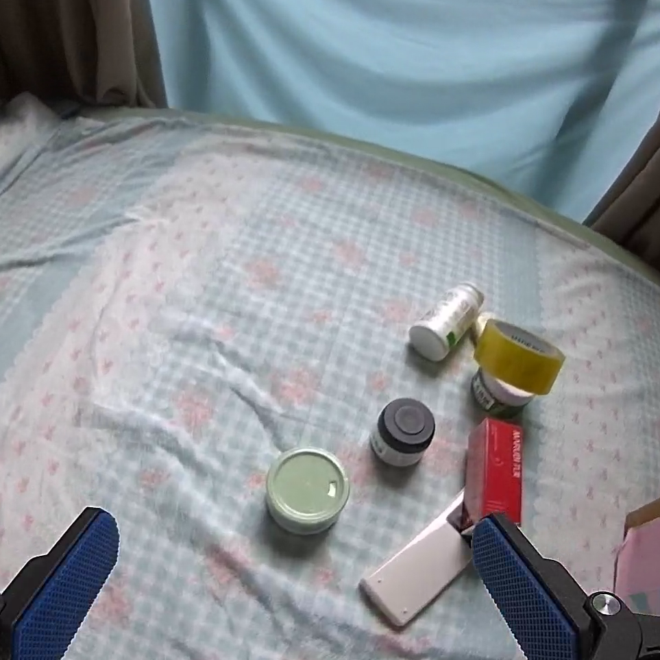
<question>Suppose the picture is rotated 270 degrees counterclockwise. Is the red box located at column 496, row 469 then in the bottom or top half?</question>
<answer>Bottom</answer>
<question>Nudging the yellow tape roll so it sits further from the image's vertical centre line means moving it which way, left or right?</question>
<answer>Right</answer>
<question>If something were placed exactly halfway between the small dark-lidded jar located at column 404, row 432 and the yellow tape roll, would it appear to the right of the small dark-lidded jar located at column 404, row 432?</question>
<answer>Yes</answer>
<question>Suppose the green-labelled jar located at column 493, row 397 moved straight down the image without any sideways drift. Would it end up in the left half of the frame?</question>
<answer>No</answer>
